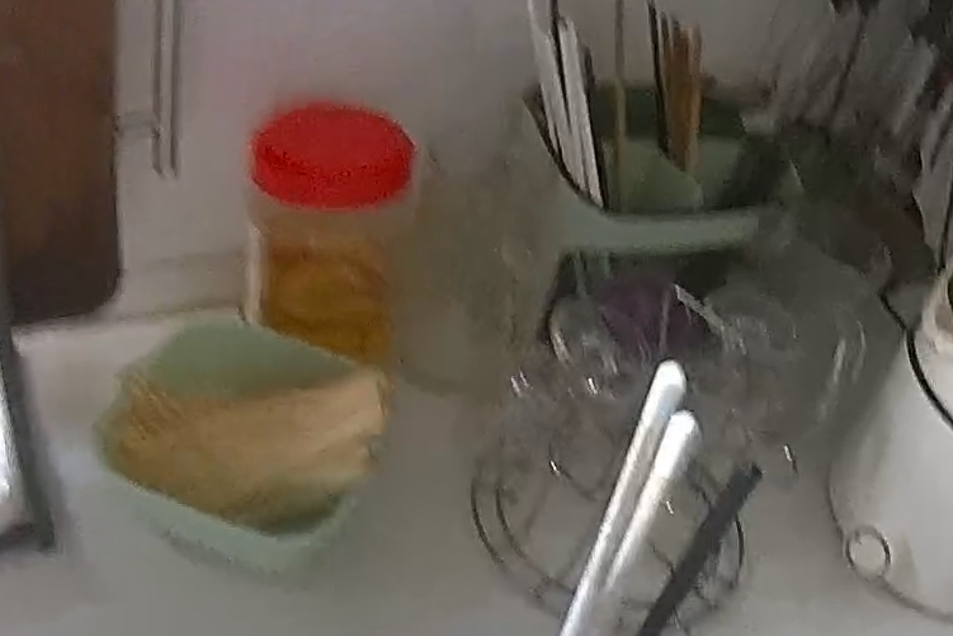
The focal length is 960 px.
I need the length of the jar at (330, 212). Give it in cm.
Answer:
14.1 centimeters.
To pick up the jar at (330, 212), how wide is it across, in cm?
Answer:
8.4 centimeters.
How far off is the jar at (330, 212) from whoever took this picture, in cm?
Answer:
49.3 centimeters.
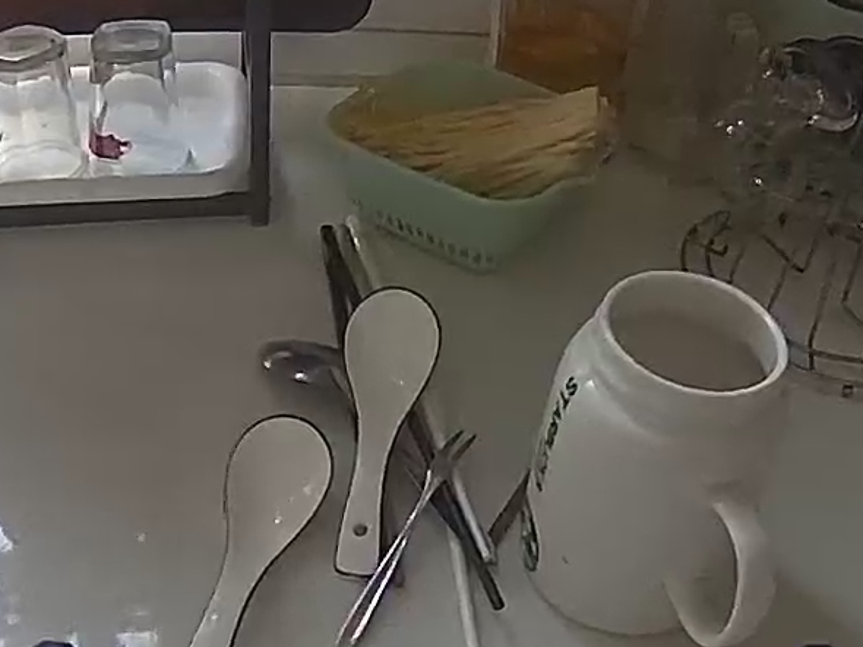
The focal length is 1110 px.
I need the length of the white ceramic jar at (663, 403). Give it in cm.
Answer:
14.2 centimeters.
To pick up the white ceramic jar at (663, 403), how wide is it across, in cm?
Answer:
8.7 centimeters.
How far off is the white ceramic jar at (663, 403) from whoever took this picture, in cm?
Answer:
36.5 centimeters.
